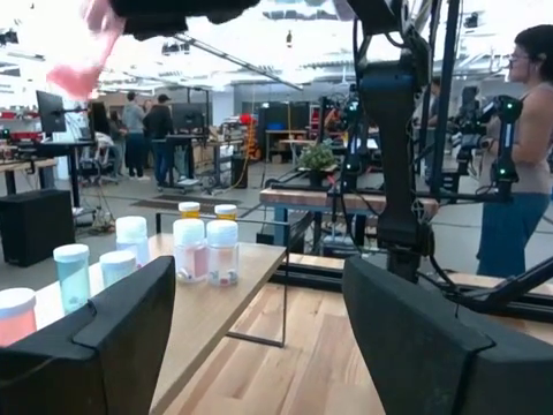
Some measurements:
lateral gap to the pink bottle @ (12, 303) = Left by 0.136 m.
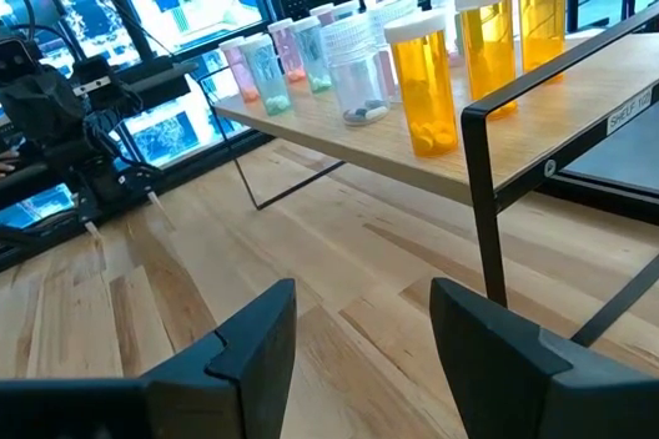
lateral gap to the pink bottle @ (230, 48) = Left by 0.111 m.
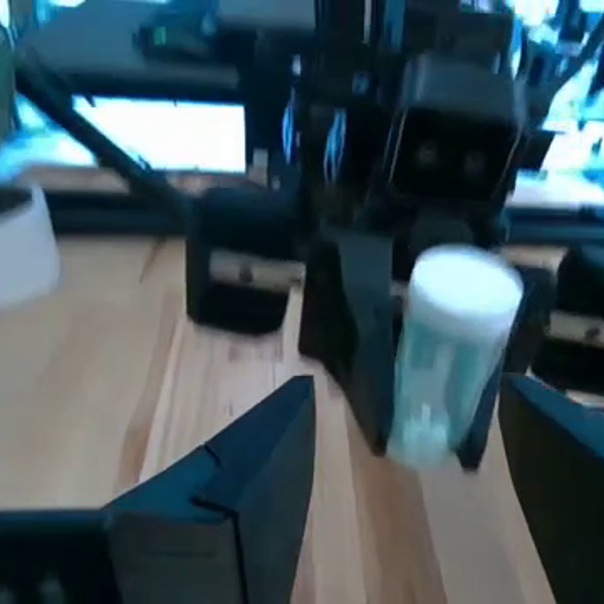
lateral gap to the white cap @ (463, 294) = Right by 0.012 m.
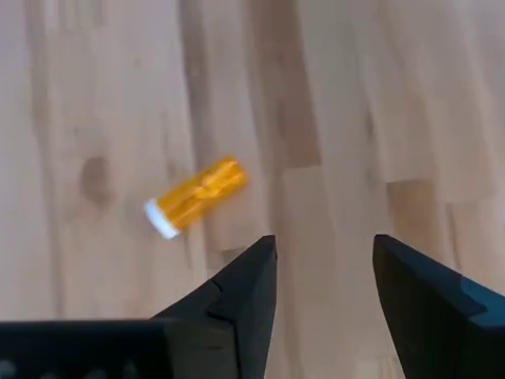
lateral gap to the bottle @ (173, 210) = Left by 0.088 m.
